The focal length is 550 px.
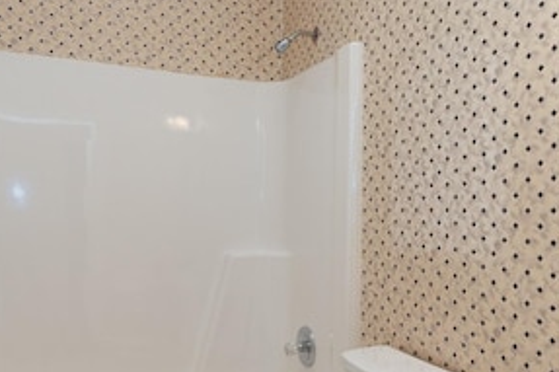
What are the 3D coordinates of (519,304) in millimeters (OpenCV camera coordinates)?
(558, 278, 1235)

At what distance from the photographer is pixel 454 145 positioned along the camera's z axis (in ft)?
4.87

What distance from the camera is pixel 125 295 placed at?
93.4 inches

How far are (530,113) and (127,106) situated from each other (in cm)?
171

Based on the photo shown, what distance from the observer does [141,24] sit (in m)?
2.51

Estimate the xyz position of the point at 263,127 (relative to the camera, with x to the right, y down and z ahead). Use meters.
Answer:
(-0.07, -0.27, 2.64)

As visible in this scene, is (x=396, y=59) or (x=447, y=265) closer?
(x=447, y=265)

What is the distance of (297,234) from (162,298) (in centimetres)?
65

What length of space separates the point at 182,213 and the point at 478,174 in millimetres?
1453

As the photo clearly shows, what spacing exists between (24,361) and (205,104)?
1.30 m

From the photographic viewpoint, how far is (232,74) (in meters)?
2.67

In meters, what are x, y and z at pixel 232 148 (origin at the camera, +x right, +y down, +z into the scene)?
(-0.21, -0.16, 2.59)

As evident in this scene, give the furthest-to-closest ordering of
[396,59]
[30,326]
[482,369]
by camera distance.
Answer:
[30,326] → [396,59] → [482,369]

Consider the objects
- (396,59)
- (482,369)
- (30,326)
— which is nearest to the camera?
(482,369)

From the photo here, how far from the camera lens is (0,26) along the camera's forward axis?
7.53ft

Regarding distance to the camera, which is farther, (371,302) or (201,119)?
(201,119)

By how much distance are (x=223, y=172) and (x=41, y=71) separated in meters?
0.84

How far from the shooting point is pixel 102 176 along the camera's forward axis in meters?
2.37

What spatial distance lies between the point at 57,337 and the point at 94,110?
94 centimetres

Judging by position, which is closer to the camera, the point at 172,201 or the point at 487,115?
the point at 487,115

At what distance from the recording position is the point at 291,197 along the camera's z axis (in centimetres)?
252

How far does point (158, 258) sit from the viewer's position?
244cm

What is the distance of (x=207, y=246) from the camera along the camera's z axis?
2520 mm
